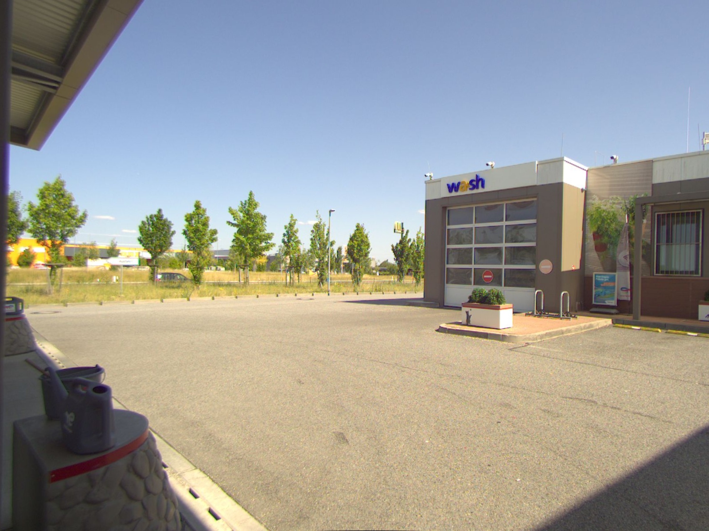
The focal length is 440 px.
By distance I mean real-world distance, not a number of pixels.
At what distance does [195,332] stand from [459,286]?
30.5ft

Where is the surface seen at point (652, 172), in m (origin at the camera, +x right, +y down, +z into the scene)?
(8.54, -2.56, 12.16)

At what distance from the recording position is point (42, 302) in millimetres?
15857

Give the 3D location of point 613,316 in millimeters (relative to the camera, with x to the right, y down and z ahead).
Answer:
(6881, 1302, 11283)

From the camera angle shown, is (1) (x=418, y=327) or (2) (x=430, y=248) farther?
(2) (x=430, y=248)

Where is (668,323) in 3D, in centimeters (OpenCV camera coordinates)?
(761, 135, 1025)

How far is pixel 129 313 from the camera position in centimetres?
1288

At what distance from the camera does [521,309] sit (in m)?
12.1

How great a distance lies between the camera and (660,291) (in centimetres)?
1192

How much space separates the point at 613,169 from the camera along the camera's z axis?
42.3ft

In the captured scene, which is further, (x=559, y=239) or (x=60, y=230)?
(x=60, y=230)

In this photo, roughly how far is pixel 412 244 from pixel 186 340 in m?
34.4

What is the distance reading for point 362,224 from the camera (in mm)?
43241

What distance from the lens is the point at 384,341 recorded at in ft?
26.8

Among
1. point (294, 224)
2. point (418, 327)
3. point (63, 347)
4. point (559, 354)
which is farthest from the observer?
point (294, 224)

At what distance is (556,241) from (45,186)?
2141 centimetres

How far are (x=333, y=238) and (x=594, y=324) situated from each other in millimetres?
23166

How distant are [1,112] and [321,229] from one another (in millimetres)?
30243

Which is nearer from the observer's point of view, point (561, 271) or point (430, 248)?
point (561, 271)

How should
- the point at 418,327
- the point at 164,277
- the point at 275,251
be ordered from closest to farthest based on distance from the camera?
1. the point at 418,327
2. the point at 164,277
3. the point at 275,251

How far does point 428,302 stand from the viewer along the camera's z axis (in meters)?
15.6

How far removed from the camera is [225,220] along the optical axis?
3015cm

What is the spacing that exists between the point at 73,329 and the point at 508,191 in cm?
1225
